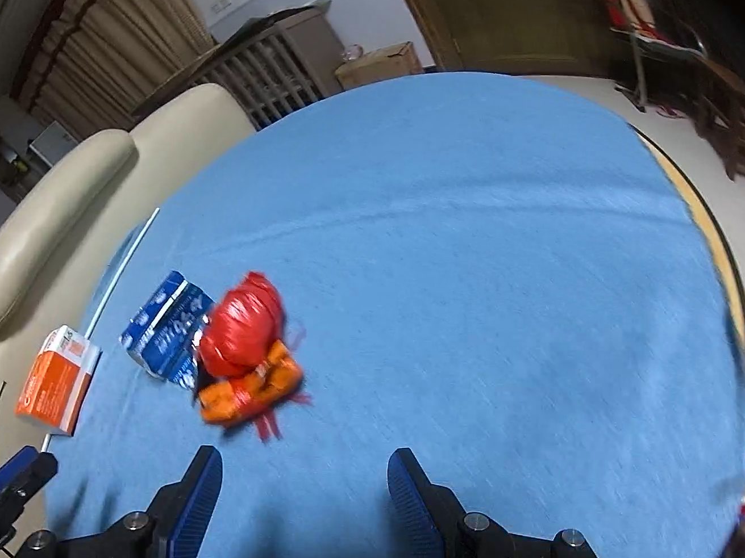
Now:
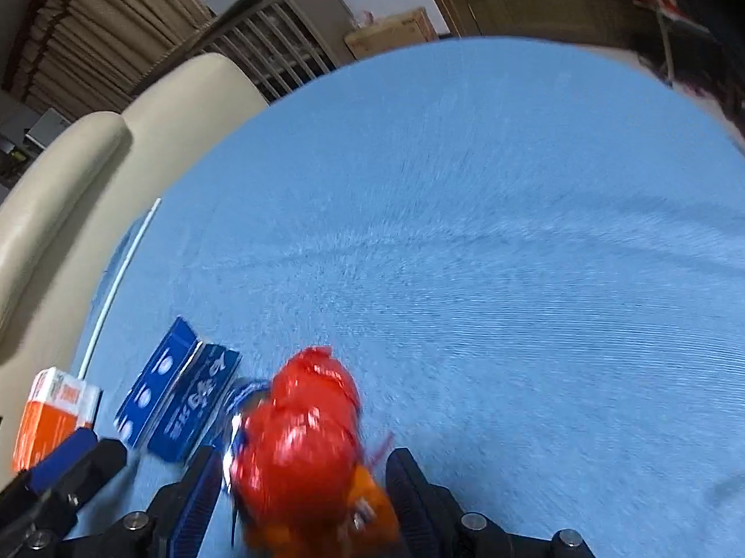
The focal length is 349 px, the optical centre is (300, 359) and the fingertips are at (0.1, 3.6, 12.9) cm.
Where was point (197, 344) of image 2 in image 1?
[184, 284]
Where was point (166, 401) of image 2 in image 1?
[158, 324]
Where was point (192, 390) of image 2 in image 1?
[177, 317]
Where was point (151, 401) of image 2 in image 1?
[148, 321]
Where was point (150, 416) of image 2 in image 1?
[145, 333]
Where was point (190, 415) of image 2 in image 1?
[174, 337]
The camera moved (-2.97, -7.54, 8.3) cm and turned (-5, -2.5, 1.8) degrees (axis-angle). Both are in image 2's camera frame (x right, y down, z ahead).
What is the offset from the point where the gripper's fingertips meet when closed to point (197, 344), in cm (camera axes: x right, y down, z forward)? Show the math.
Same point in image 1: (184, 284)
Lens distortion: small
Without the rotation = (184, 284) rotated by (5, 2.5, -1.8) degrees = (196, 256)
Shift in y = 256 - 344 = -88 px
Pixels from centre = 256 - 359 = -103 px
Depth = (focal length · move down - pixels from centre · move ahead) / shift = (349 · (-7.54) - (-103) · 8.3) / (-88) = (-2631.46 - (-854.9)) / (-88) = -1776.56 / (-88) = 20.2 cm
Right of the camera ≈ -6.2 cm
Down from the camera ≈ -0.9 cm
From the fingertips = (right, down, depth) - fingertips = (-6.2, -0.9, 20.2) - (0.1, 3.6, 12.9) = (-6.3, -4.5, 7.3) cm
Would the fingertips close on that exact spot? no
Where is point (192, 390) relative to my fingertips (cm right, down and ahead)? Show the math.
Same point in image 1: (177, 317)
Lens distortion: small
Without the rotation = (177, 317) rotated by (5, 2.5, -1.8) degrees = (191, 290)
Shift in y = 290 - 390 = -100 px
Pixels from centre = 290 - 359 = -69 px
Depth = (focal length · move down - pixels from centre · move ahead) / shift = (349 · (-7.54) - (-69) · 8.3) / (-100) = (-2631.46 - (-572.7)) / (-100) = -2058.76 / (-100) = 20.6 cm
Right of the camera ≈ -6.6 cm
Down from the camera ≈ 1.9 cm
From the fingertips = (right, down, depth) - fingertips = (-6.6, 1.9, 20.6) - (0.1, 3.6, 12.9) = (-6.7, -1.7, 7.7) cm
Would the fingertips close on that exact spot? no
